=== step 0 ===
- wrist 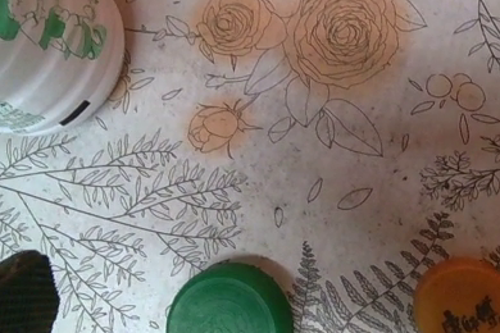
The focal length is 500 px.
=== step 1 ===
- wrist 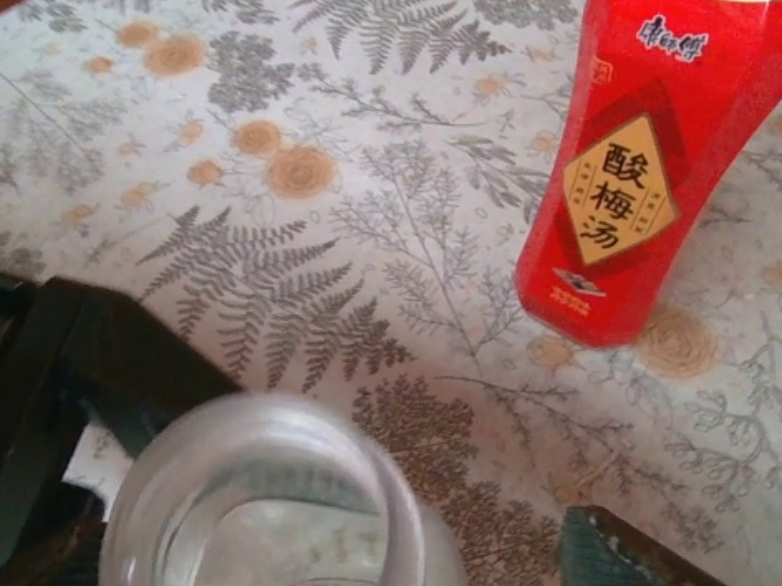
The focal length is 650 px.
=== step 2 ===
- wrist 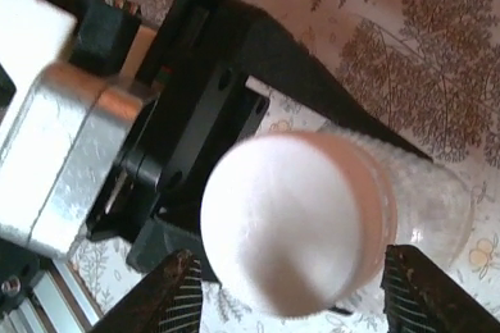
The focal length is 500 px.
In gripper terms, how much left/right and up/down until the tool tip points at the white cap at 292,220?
Right by 0.0 cm and up by 0.3 cm
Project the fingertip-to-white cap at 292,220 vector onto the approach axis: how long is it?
1.2 cm
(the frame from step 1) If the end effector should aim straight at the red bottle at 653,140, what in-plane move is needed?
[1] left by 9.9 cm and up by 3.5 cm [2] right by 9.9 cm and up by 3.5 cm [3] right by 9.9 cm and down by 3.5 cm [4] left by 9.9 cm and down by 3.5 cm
2
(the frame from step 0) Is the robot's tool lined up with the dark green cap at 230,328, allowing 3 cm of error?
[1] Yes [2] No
2
